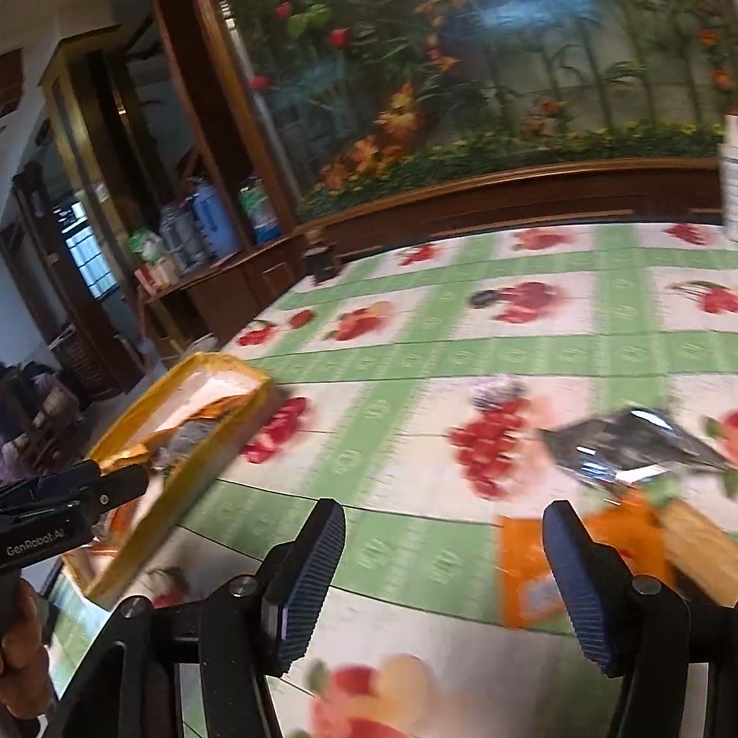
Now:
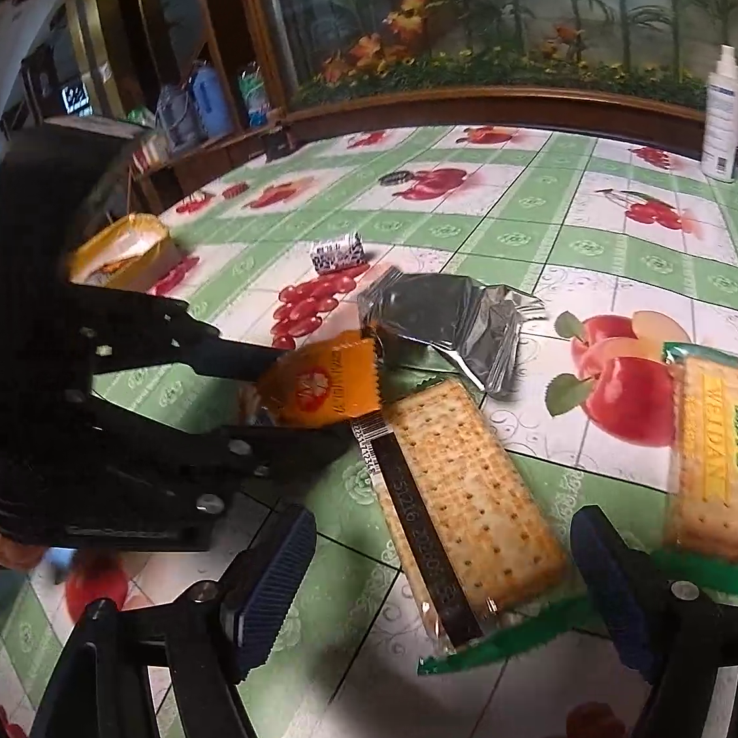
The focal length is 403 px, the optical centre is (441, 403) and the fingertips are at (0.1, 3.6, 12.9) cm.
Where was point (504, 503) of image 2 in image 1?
out of view
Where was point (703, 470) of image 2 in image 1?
out of view
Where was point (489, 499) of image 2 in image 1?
out of view
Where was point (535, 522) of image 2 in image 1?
out of view
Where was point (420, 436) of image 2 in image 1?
[683, 550]
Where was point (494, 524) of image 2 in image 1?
out of view
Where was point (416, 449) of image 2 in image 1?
[686, 561]
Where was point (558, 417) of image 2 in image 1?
[737, 501]
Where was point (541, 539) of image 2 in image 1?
out of view
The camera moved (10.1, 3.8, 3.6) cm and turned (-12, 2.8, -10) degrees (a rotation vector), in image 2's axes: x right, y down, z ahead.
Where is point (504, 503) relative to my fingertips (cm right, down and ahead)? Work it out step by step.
Match in image 1: out of view, so can't triangulate
Depth ~ 12.1 cm
Right of the camera = (x - centre x) * depth / focal length = (504 - 441) * 12.1 / 403 = 1.9 cm
Down from the camera = (y - centre y) * depth / focal length = (503 - 403) * 12.1 / 403 = 3.0 cm
Offset = (right, down, depth) - fingertips = (1.9, 3.0, 12.1) - (0.1, 3.6, 12.9) = (1.8, -0.6, -0.8) cm
Between the fingers? yes
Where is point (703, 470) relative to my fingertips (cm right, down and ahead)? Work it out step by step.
Match in image 1: out of view, so can't triangulate
Depth ~ 11.7 cm
Right of the camera ~ 9.1 cm
Down from the camera ~ 2.3 cm
Offset = (right, down, depth) - fingertips = (9.1, 2.3, 11.7) - (0.1, 3.6, 12.9) = (9.0, -1.3, -1.2) cm
Between the fingers? no
